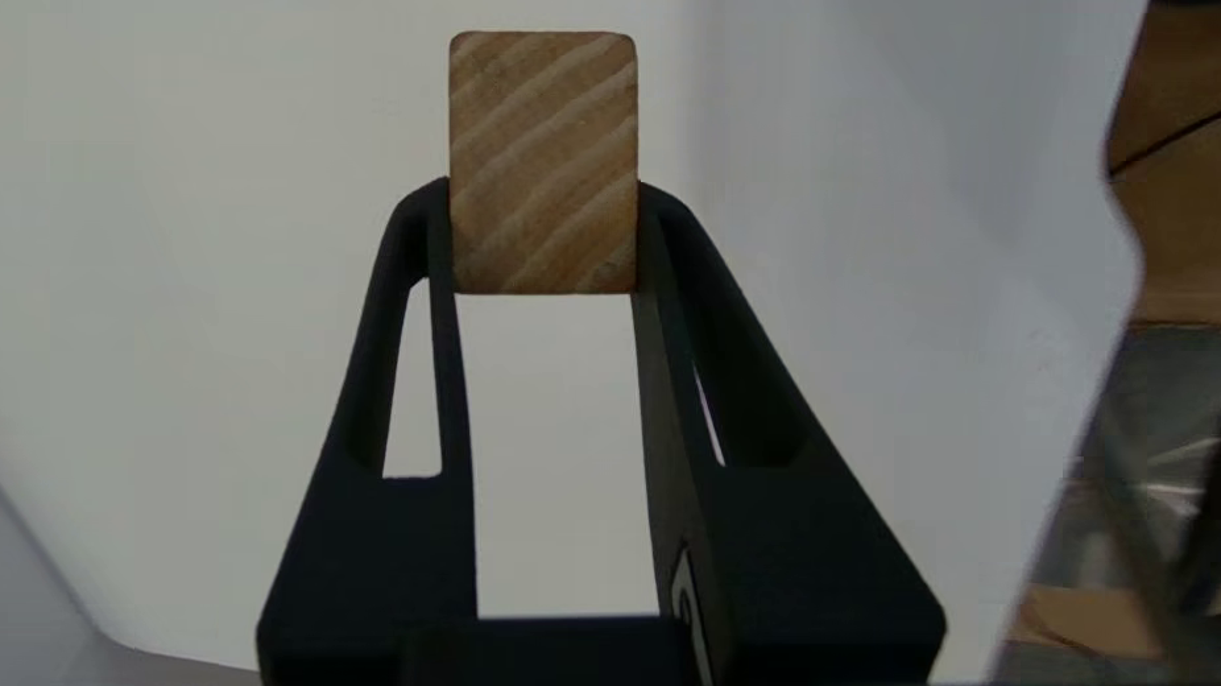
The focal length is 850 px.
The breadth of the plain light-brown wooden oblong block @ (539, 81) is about 1 inch.
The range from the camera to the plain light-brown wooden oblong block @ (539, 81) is 4 inches.
